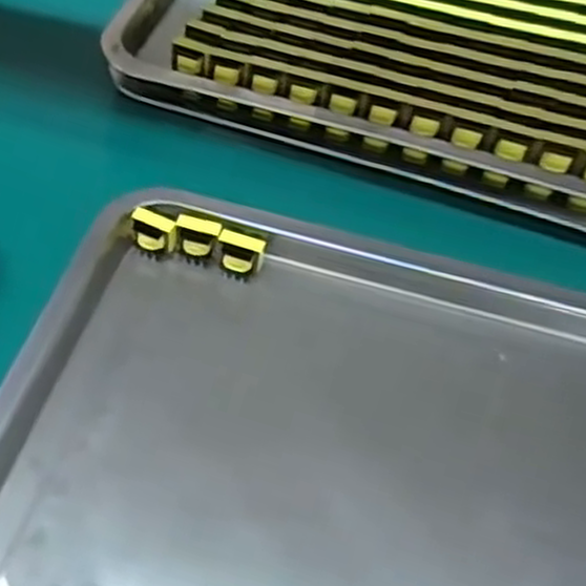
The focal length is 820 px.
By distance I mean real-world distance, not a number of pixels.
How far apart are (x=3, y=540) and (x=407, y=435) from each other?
0.652ft

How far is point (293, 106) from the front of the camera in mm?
509

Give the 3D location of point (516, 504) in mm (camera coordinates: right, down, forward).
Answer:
(100, 98, 394)

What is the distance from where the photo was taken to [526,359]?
444 millimetres

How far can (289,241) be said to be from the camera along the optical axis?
0.478 meters

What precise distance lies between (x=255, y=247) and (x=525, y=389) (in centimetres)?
15.5

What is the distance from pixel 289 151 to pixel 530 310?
0.652ft

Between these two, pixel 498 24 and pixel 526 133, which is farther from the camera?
pixel 498 24

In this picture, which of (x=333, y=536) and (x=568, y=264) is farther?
(x=568, y=264)

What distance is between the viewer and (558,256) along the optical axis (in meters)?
0.782

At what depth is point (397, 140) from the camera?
1.655ft

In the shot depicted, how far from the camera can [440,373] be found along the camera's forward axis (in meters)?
0.436

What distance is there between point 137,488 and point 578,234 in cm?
31.0

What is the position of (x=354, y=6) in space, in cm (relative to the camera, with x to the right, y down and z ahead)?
(3.7, -18.6, 55.6)

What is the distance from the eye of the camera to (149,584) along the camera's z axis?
0.347 m

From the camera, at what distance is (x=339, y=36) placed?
21.04 inches

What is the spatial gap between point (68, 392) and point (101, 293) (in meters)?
0.066

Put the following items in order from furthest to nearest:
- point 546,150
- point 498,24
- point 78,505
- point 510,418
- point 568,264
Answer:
1. point 568,264
2. point 498,24
3. point 546,150
4. point 510,418
5. point 78,505

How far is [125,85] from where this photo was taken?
54.4cm

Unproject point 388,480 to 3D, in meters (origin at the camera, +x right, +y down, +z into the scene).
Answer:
(0.043, 0.089, 0.393)

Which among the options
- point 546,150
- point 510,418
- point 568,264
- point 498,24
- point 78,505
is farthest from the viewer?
point 568,264

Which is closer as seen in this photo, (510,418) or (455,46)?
(510,418)

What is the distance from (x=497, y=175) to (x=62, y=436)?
0.988 feet
